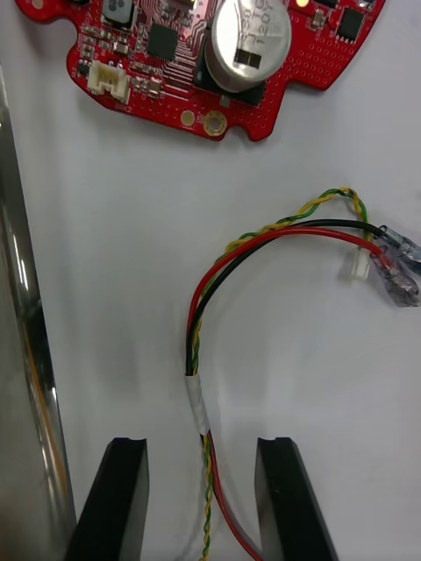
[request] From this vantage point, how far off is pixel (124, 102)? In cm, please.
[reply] About 8.1 centimetres.
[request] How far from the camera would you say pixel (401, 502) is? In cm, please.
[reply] It's about 12.8 centimetres away.
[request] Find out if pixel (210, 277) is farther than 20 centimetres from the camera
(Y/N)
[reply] N
